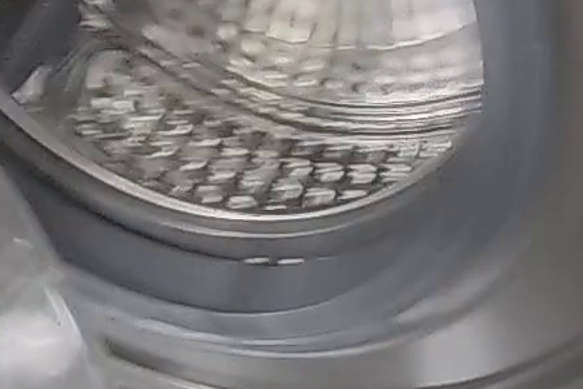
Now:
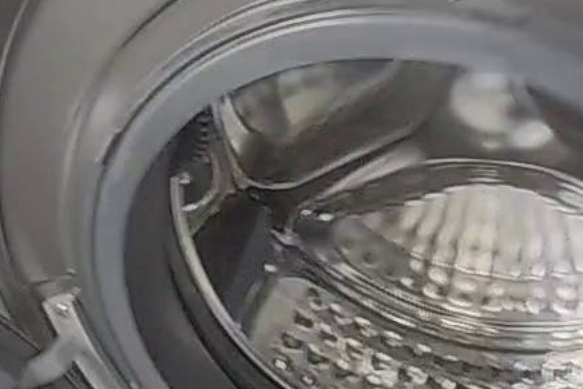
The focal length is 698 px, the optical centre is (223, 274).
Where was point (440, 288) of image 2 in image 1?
[251, 55]
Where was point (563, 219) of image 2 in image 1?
out of view
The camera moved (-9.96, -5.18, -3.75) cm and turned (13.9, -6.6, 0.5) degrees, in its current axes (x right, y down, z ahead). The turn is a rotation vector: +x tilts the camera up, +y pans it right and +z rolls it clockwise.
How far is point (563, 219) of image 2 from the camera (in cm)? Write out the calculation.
Match in image 1: out of view, so can't triangulate
Estimated depth ≈ 51.7 cm
